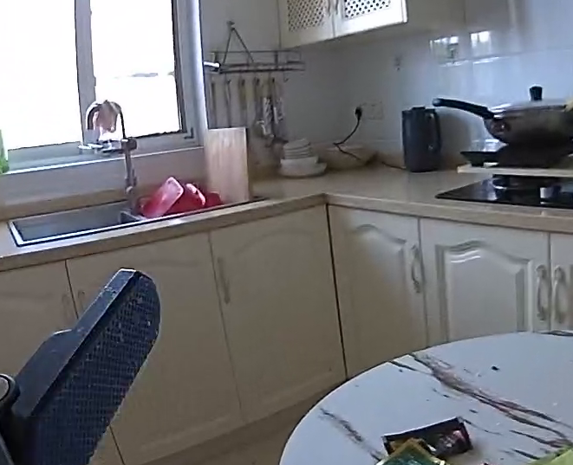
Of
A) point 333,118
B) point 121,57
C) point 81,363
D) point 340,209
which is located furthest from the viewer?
point 333,118

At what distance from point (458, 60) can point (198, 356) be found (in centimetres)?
143.0

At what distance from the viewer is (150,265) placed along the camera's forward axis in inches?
58.87

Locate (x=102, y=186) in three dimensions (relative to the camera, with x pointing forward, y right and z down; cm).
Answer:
(191.2, -68.5, -14.5)

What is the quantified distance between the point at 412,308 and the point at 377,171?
0.724 meters

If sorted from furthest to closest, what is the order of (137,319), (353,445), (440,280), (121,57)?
(121,57)
(440,280)
(353,445)
(137,319)

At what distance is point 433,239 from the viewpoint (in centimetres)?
145.4

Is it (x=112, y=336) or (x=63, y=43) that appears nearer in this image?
(x=112, y=336)

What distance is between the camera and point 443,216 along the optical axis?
4.555ft

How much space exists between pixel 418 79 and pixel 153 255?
1.301 m

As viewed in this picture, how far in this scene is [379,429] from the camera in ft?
2.073

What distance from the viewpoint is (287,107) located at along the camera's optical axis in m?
2.351

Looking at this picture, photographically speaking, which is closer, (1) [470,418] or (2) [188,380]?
(1) [470,418]

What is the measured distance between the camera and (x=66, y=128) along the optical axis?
196.8cm

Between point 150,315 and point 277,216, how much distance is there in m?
1.609

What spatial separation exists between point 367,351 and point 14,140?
1511 millimetres

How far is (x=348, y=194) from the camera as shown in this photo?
1.741 meters

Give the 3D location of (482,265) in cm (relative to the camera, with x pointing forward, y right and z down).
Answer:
(132.8, 50.1, 9.7)

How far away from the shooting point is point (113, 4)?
2022 millimetres

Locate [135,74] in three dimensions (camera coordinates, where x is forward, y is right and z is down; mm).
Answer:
(2127, -650, -635)

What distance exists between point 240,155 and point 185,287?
507 millimetres

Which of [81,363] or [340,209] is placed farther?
[340,209]

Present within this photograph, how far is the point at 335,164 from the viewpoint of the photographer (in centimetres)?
230.9
